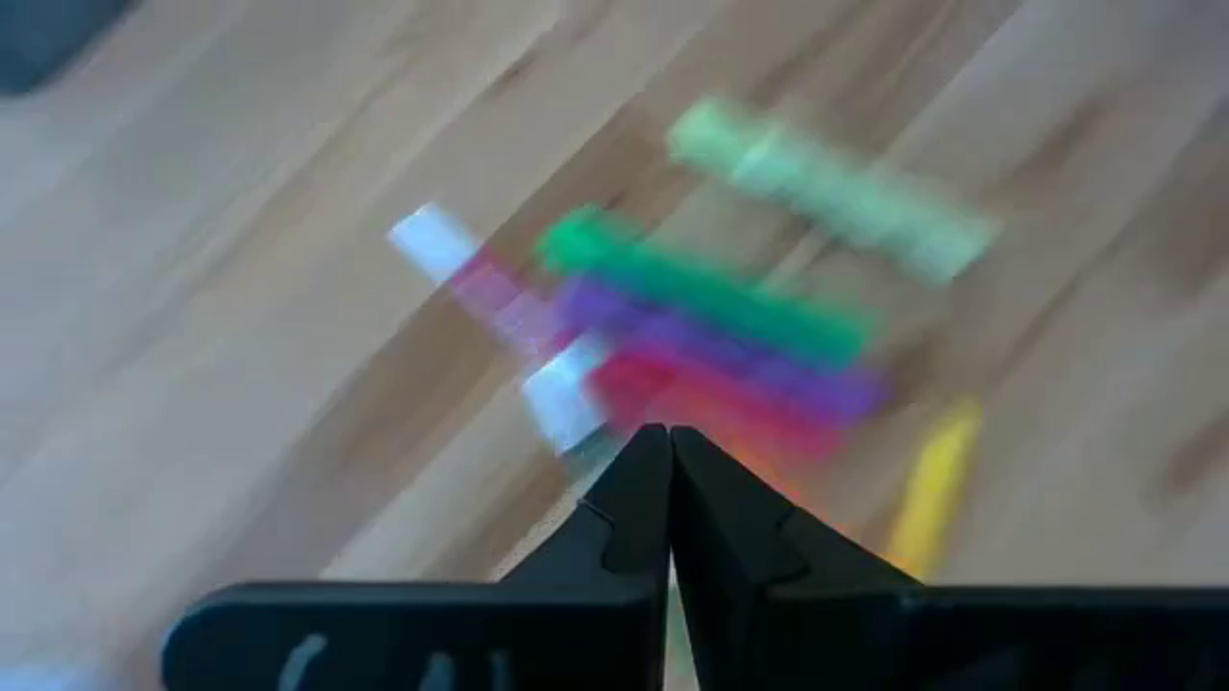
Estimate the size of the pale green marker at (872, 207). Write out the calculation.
Physical size ~ 12.6 cm
Opposite edges: (681, 117), (976, 257)
Size in pixels = sqrt((976 - 681)**2 + (257 - 117)**2) = 327 px
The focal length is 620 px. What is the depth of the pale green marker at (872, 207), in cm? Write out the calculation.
Depth = focal length * physical size / size in pixels = 620 * 12.6 / 327 = 23.9 cm
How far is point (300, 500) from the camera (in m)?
0.224
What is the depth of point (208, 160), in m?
0.234
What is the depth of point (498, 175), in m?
0.239
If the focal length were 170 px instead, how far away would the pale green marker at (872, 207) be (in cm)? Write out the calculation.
Depth = focal length * physical size / size in pixels = 170 * 12.6 / 327 = 6.6 cm
